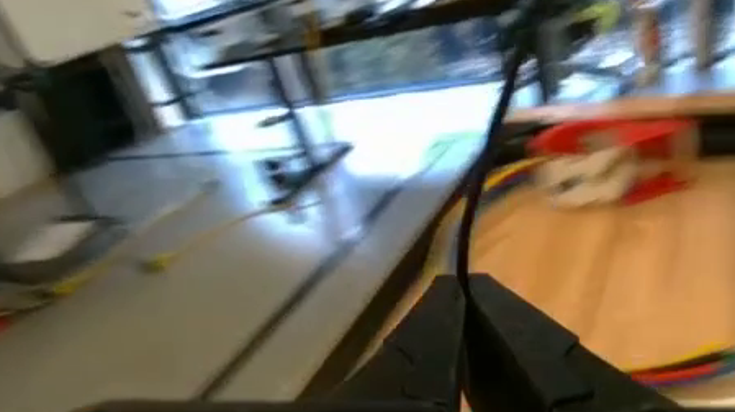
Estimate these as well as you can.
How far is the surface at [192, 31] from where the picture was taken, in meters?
~3.96 metres.

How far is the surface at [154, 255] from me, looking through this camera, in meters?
~2.75 metres.

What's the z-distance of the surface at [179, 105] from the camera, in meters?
~4.49 metres.

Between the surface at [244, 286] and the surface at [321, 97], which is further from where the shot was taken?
The surface at [321, 97].

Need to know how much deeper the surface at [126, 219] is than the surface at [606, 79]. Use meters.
~0.55 metres.

